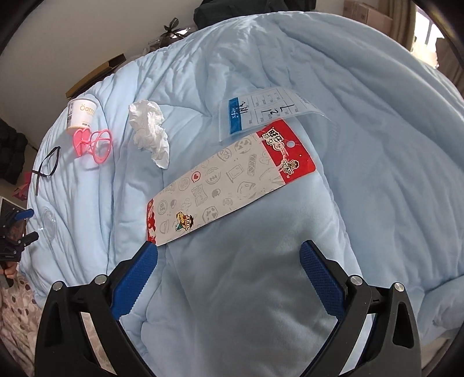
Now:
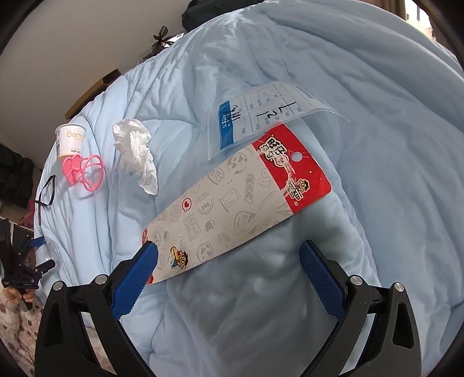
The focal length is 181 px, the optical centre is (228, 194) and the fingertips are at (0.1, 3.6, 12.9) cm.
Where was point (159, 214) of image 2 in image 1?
[167, 186]
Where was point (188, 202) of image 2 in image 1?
[197, 174]
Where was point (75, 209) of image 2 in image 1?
[80, 179]
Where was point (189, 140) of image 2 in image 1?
[200, 126]
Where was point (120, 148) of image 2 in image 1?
[135, 126]
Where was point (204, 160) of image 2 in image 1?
[215, 142]
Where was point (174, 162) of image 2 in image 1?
[186, 142]
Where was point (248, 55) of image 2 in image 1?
[257, 61]
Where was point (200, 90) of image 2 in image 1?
[212, 85]
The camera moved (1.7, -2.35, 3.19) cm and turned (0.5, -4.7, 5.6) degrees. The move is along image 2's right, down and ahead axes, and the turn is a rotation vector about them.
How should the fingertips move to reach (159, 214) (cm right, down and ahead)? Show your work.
Match in image 1: (167, 186)
Lens distortion: small
Without the rotation = (167, 186) rotated by (-0.5, 4.7, -5.6) degrees = (183, 193)
Shift in x = 183 - 159 = 24 px
Pixels from centre = 183 - 228 = -45 px
Depth = (focal length · move right - pixels from centre · move ahead) / shift = (181 · 1.7 - (-45) · 3.19) / 24 = (307.7 - (-143.55)) / 24 = 451.25 / 24 = 18.8 cm
Right of the camera ≈ -7.6 cm
Down from the camera ≈ 2.2 cm
From the fingertips = (right, down, depth) - fingertips = (-7.6, 2.2, 18.8) - (0.1, 3.6, 12.9) = (-7.7, -1.4, 5.9) cm
Between the fingers? no
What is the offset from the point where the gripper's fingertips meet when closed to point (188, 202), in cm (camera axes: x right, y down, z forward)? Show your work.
Match in image 1: (197, 174)
Lens distortion: small
Without the rotation = (197, 174) rotated by (-0.5, 4.7, -5.6) degrees = (210, 178)
Shift in y = 178 - 202 = -24 px
Pixels from centre = 178 - 194 = -16 px
Depth = (focal length · move down - pixels from centre · move ahead) / shift = (181 · (-2.35) - (-16) · 3.19) / (-24) = (-425.35 - (-51.04)) / (-24) = -374.31 / (-24) = 15.6 cm
Right of the camera = (x - centre x) · depth / focal length = (188 - 228) · 15.6 / 181 = -3.4 cm
Down from the camera = (y - centre y) · depth / focal length = (202 - 194) · 15.6 / 181 = 0.7 cm
From the fingertips = (right, down, depth) - fingertips = (-3.4, 0.7, 15.6) - (0.1, 3.6, 12.9) = (-3.5, -2.9, 2.7) cm
Between the fingers? no
